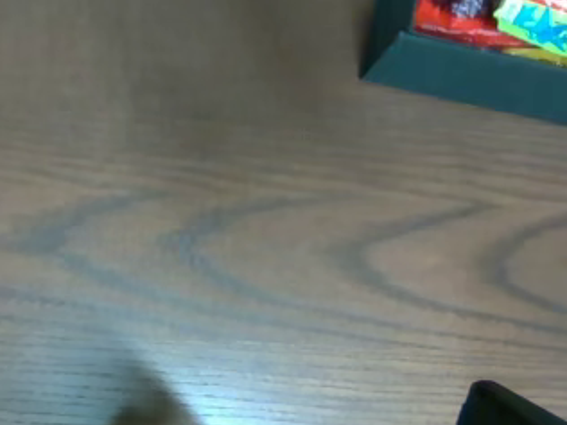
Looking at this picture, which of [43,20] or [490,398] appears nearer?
[490,398]

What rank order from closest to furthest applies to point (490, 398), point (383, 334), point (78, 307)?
point (490, 398), point (78, 307), point (383, 334)

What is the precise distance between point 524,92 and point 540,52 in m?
0.025

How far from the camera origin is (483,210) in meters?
0.418

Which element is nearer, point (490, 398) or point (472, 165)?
point (490, 398)

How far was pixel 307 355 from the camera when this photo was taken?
38.8cm

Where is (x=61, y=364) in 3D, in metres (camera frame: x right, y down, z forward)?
(-0.143, 0.099, 0.360)

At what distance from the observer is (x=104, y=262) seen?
37.2 cm

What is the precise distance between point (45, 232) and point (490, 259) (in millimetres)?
296

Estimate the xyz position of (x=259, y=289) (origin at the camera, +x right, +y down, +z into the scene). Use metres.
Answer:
(-0.017, 0.051, 0.387)

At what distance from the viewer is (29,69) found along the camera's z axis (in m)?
0.377

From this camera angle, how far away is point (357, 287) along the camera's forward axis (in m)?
0.398

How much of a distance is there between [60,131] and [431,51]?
238 mm

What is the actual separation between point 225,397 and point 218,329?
0.043 meters

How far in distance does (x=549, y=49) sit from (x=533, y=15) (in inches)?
0.95

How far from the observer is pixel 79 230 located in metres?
0.371

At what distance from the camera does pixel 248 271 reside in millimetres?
387

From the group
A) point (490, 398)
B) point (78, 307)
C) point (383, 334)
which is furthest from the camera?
point (383, 334)

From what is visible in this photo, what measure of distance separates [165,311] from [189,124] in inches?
4.96

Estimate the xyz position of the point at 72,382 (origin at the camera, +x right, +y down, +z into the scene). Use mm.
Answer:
(-136, 110, 360)

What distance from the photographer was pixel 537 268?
1.376 feet

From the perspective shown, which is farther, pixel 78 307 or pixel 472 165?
pixel 472 165

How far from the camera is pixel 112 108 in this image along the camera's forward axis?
0.384 metres
